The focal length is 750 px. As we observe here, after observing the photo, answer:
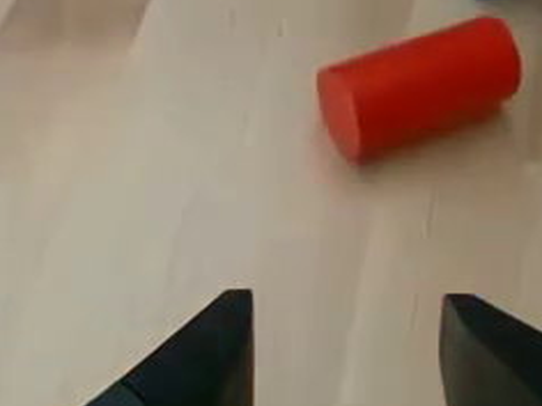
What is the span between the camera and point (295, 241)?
227 millimetres

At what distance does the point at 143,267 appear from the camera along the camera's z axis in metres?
0.221

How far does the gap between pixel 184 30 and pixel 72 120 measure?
53mm

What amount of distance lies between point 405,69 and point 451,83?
16mm

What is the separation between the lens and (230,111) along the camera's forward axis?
250 millimetres

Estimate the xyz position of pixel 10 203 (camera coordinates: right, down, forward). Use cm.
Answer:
(-8.1, 0.0, 22.9)

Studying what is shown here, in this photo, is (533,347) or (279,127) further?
(279,127)

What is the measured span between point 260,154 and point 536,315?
9.8 centimetres

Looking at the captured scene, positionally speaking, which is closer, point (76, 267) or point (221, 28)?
point (76, 267)

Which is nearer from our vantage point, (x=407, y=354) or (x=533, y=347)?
(x=533, y=347)

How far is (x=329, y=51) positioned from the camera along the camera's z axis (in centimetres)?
26.4

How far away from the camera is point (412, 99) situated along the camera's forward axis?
0.741ft

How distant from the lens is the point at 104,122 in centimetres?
24.5

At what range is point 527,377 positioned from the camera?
0.077 m

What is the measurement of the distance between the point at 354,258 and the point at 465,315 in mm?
129

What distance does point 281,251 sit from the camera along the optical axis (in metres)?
0.226

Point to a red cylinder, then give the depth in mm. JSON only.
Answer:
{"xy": [423, 88], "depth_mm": 226}

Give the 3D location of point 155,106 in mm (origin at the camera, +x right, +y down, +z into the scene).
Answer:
(-39, -32, 249)
